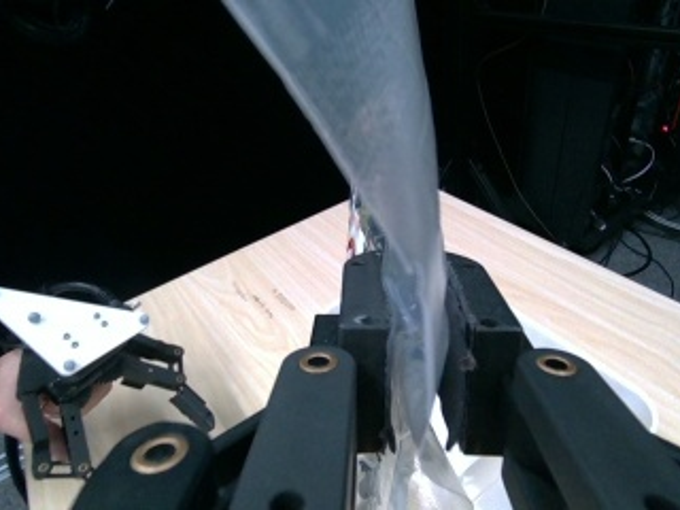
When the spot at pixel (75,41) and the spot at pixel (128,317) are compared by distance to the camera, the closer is the spot at pixel (128,317).
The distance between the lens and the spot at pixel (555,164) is 140.1 centimetres.
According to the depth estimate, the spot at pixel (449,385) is 8.2 centimetres from the camera.
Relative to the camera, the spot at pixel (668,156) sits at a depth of 153.6 centimetres.
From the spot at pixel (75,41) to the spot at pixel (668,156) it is 176.1 centimetres.
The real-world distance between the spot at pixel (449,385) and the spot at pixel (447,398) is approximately 0.3 centimetres.
